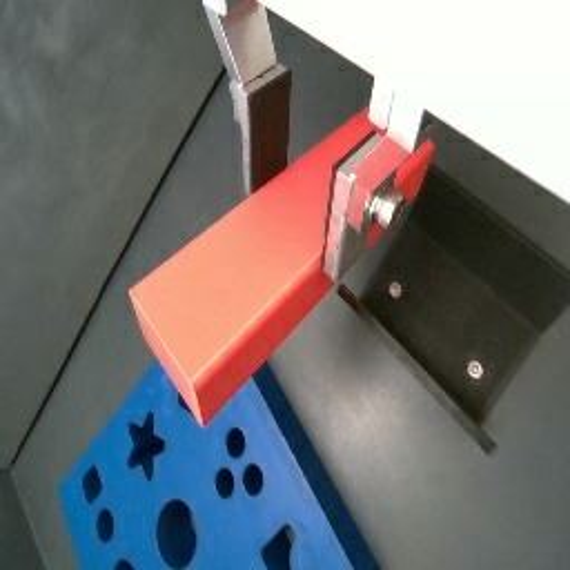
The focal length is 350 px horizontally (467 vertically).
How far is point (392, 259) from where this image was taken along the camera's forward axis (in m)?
0.303

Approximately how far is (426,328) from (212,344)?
0.710ft

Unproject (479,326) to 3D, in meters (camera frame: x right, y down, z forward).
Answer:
(0.158, 0.023, 0.272)

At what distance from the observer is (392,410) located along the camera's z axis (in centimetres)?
29.4

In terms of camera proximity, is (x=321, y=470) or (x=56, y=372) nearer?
(x=321, y=470)

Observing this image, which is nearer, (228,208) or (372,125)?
(372,125)

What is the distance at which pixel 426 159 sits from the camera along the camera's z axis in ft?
0.635

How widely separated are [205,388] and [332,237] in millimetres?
63

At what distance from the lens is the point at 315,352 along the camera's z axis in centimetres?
32.6

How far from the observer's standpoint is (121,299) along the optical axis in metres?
0.423

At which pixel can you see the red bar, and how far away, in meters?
(250, 283), 0.140 meters

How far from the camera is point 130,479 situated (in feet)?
1.064

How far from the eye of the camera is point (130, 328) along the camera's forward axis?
41.1 cm

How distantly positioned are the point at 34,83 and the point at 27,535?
39.4cm

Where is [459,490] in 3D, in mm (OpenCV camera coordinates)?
(141, 119, 269)

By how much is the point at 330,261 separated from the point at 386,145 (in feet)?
0.128

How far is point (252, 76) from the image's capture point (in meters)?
0.139

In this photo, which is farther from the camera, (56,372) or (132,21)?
(56,372)
